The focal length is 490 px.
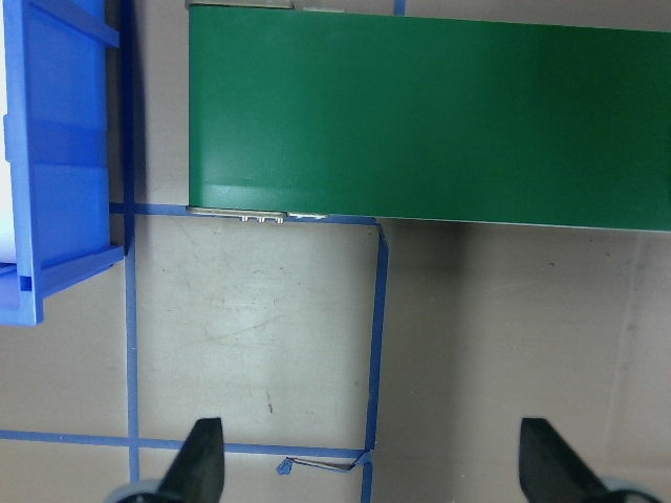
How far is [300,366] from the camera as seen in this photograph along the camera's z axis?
477 mm

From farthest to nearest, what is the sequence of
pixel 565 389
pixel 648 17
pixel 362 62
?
pixel 565 389 > pixel 648 17 > pixel 362 62

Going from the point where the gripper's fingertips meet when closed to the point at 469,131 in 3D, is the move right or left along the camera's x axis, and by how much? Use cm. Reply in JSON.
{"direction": "right", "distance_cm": 8.8}

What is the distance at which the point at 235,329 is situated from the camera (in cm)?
47.1

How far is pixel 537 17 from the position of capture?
42.2cm

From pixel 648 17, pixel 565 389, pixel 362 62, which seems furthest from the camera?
pixel 565 389

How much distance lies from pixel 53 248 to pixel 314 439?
297mm

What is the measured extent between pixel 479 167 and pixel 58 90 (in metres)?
0.319

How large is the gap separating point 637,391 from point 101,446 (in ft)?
1.774

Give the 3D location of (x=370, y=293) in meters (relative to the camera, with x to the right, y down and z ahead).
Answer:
(0.031, 0.039, 0.464)

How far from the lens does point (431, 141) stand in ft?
1.229

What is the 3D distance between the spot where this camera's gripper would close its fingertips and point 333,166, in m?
0.252

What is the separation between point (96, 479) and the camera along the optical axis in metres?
0.498

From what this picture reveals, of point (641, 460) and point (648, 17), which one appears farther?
point (641, 460)

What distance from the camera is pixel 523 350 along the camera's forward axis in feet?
1.553

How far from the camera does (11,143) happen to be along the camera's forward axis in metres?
0.309

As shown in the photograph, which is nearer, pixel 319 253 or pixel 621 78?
pixel 621 78

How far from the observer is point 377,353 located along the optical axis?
0.474m

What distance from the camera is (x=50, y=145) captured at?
1.141ft

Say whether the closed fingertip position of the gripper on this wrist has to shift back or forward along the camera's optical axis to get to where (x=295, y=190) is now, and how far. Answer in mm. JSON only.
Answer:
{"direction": "forward", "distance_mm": 220}

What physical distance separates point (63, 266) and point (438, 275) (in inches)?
12.43

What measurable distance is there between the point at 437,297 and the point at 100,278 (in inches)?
12.67

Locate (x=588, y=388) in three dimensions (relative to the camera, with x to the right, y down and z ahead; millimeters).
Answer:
(247, 133, 480)

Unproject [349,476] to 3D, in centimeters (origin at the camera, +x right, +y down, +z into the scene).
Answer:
(1.2, 22.8, 49.6)

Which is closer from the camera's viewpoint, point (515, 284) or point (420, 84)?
point (420, 84)

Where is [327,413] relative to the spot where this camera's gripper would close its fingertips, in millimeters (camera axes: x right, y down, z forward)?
(-23, 102, 325)

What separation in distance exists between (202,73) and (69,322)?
0.907 ft
